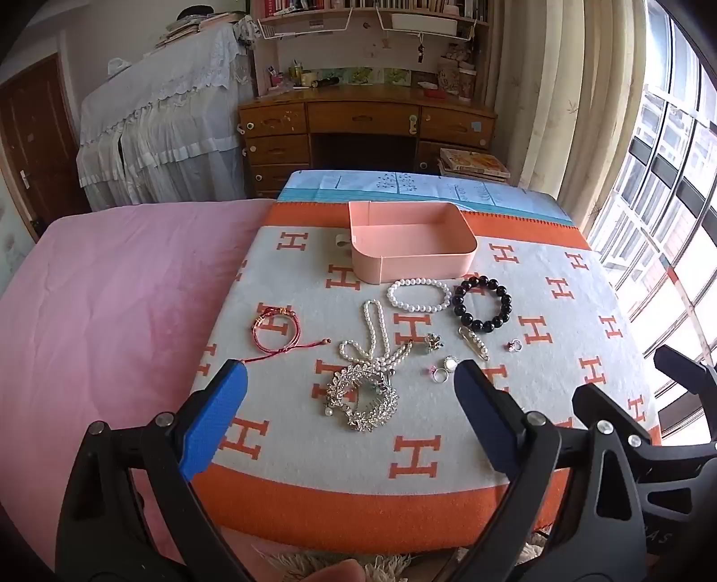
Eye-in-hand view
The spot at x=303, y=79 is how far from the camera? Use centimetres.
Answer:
It's 122.7 centimetres away.
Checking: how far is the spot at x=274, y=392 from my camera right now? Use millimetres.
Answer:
It's 272 millimetres away.
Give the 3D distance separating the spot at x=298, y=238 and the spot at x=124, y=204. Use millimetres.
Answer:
My estimate is 1780 millimetres.
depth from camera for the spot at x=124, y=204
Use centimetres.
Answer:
Approximately 135.1 centimetres.
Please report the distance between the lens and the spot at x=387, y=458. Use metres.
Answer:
Around 0.224 metres.
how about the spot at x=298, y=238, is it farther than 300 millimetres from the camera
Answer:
Yep
